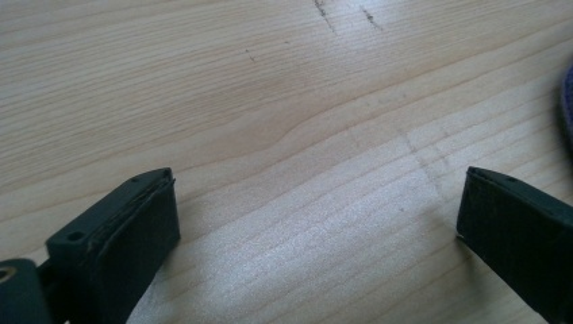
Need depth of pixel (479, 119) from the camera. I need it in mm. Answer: 122 millimetres.
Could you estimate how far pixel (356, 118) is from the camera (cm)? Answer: 12.2 centimetres.
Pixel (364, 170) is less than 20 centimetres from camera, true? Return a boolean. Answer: True
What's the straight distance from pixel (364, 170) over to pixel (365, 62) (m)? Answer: 0.055 metres.
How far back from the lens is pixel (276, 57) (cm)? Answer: 13.6 centimetres.
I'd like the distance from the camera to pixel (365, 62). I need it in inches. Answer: 5.3 inches.
